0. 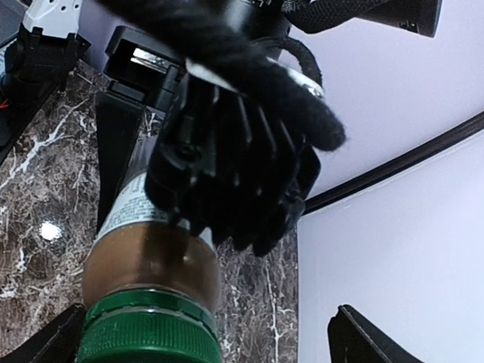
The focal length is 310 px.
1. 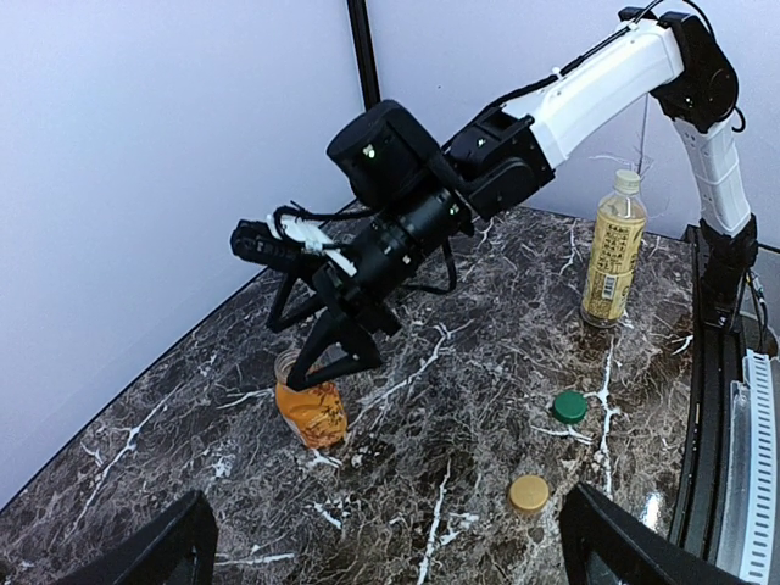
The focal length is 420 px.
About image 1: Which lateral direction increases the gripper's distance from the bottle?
left
